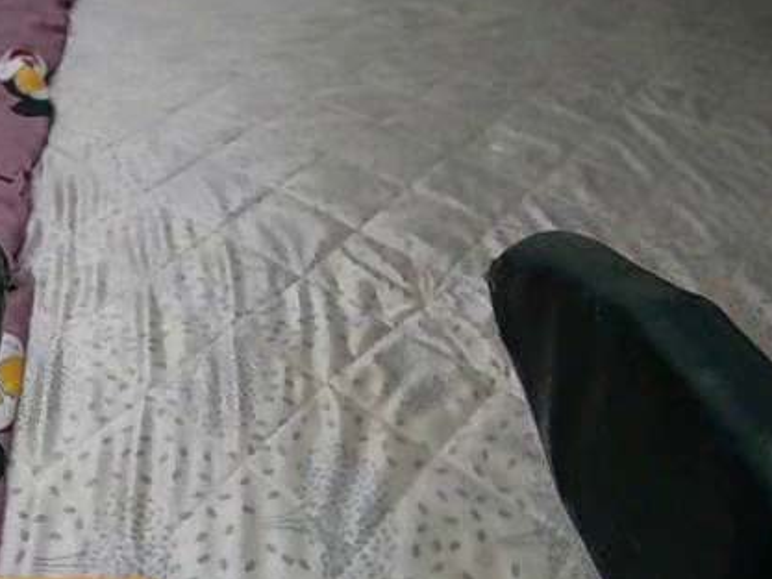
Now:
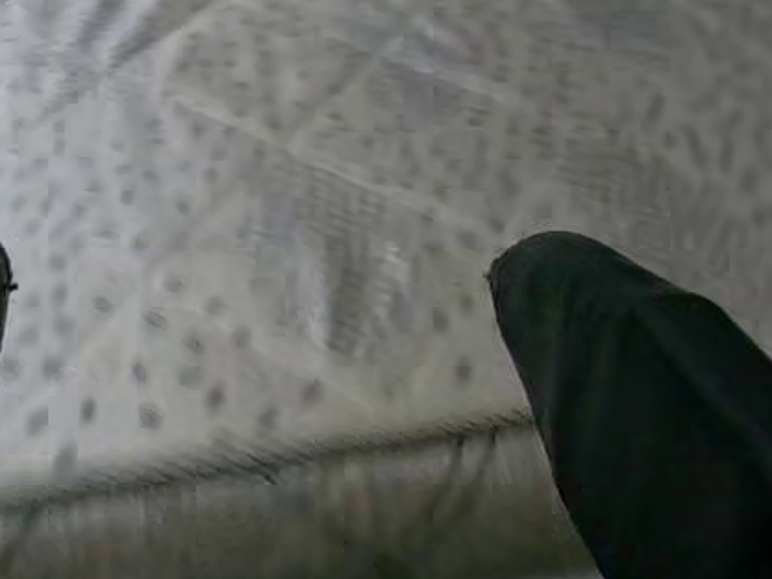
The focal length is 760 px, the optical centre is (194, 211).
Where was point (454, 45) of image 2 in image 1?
hidden
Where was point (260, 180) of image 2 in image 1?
out of view
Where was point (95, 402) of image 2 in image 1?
out of view
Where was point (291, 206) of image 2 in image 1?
out of view
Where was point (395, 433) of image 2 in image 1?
out of view
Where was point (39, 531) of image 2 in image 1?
out of view
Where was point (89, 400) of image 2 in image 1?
out of view
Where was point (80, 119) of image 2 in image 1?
out of view
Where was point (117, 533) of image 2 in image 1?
out of view
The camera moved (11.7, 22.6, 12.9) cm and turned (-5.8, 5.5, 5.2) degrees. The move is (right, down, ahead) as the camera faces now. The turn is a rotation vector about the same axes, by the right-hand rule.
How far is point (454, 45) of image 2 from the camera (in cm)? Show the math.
Same point in image 1: hidden, so can't triangulate
Depth by eye: about 41.0 cm
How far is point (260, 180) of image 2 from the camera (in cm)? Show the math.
Same point in image 1: out of view, so can't triangulate
Depth by eye: about 32.5 cm
